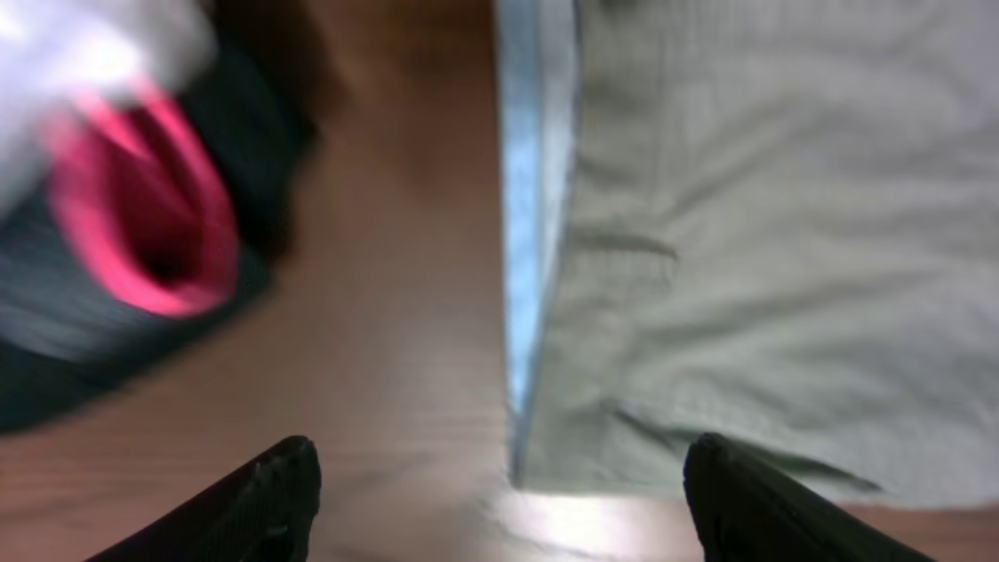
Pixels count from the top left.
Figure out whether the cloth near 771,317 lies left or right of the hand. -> From what I can see, right.
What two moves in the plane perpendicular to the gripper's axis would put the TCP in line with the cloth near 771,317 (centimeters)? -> It's 13 cm to the right and 5 cm down.
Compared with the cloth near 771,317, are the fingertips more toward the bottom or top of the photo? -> The fingertips are nearer the bottom of the photo than the cloth near 771,317.
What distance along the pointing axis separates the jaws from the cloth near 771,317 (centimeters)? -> Approx. 14 cm.
